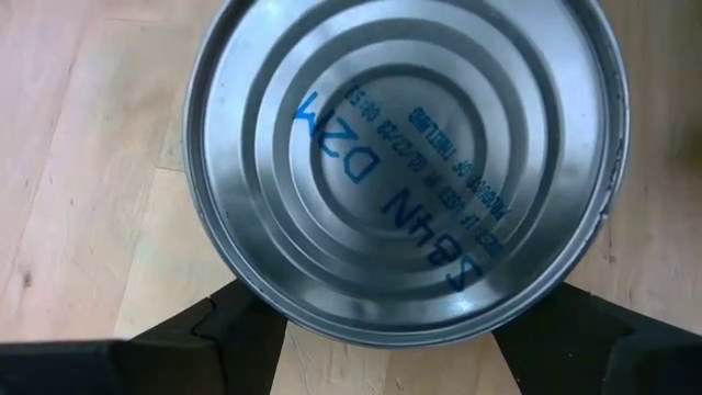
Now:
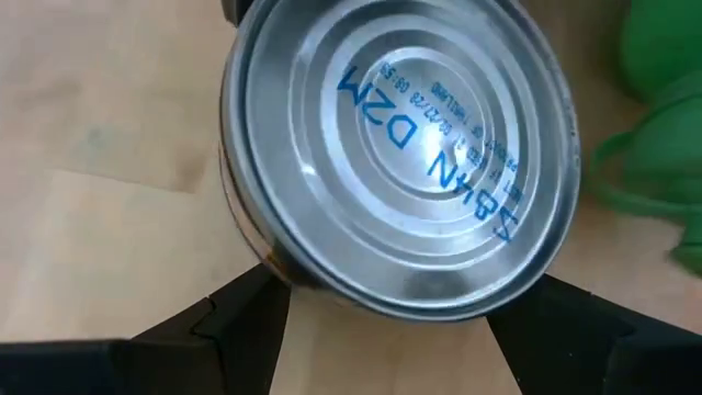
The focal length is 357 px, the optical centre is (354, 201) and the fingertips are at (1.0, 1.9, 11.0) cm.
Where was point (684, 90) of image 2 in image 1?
out of view
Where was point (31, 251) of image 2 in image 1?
[140, 243]
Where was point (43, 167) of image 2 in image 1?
[146, 167]
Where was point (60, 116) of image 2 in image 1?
[156, 121]
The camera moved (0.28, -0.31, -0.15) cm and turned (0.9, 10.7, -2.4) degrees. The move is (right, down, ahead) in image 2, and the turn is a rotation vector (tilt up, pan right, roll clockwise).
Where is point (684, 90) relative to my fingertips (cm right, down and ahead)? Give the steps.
Match in image 1: out of view, so can't triangulate
Estimated depth ≈ 9.2 cm
Right of the camera = (x − centre x) × depth ÷ focal length = (684 − 354) × 9.2 ÷ 357 = 8.5 cm
Down from the camera = (y − centre y) × depth ÷ focal length = (90 − 201) × 9.2 ÷ 357 = -2.9 cm
Offset = (right, down, depth) − fingertips = (8.5, -2.9, 9.2) − (1.0, 1.9, 11.0) = (7.5, -4.8, -1.8) cm
Between the fingers? no
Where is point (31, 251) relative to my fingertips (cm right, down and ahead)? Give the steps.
Match in image 1: (140, 243)
Lens distortion: small
With the camera's turn undone = (140, 243) rotated by (-0.9, -10.7, 2.4) degrees = (34, 243)
Parallax in y = 243 − 251 = -8 px, too small to triangulate
Estimated depth ≈ 11.5 cm
Right of the camera ≈ -10.6 cm
Down from the camera ≈ 1.7 cm
Offset = (right, down, depth) − fingertips = (-10.6, 1.7, 11.5) − (1.0, 1.9, 11.0) = (-11.6, -0.2, 0.5) cm
Between the fingers? no
